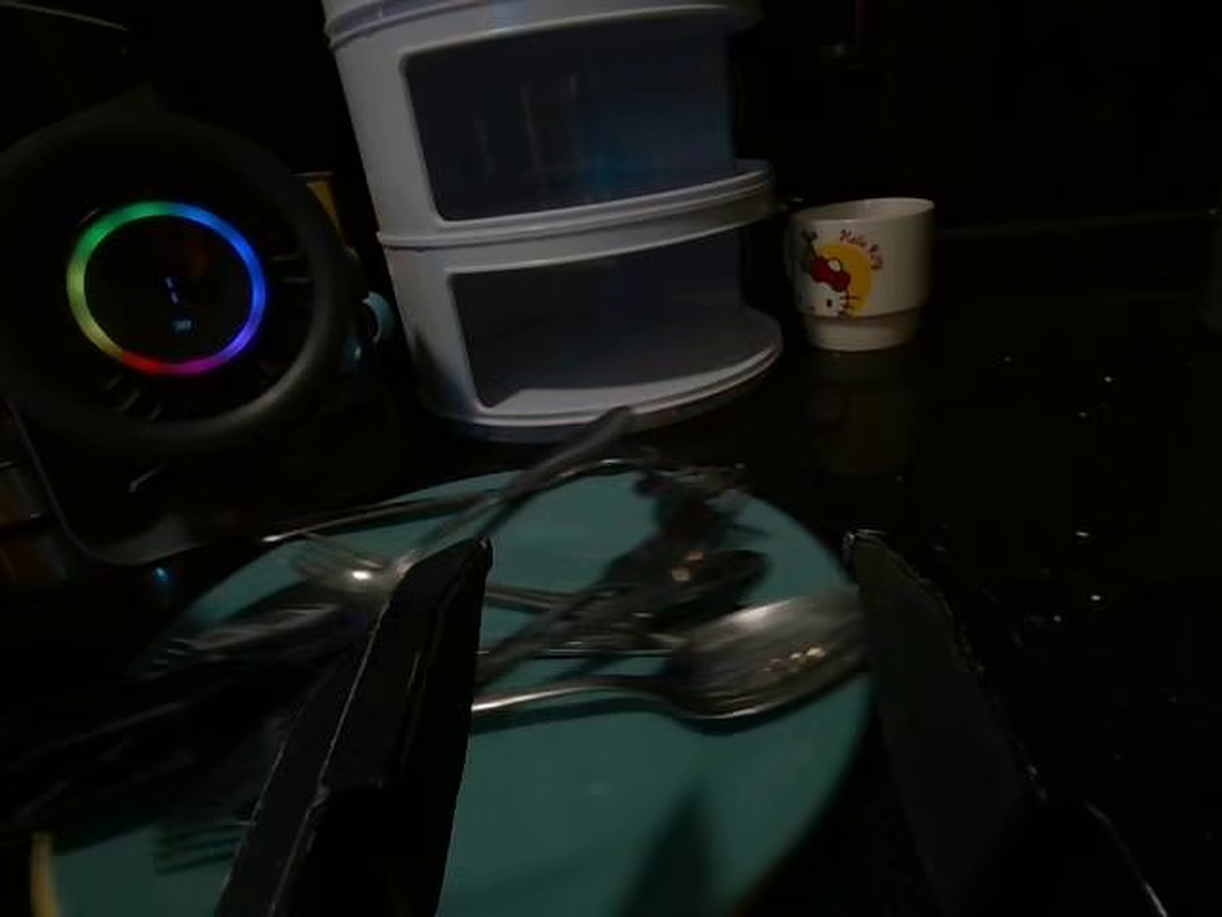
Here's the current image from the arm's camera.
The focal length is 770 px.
> Would a small pan to the right move the white cup closer to the edge of the picture? Return JSON.
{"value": "no"}
> To keep the white cup in the shot while discarding one half, right or left, which half goes? Return JSON.
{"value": "left"}
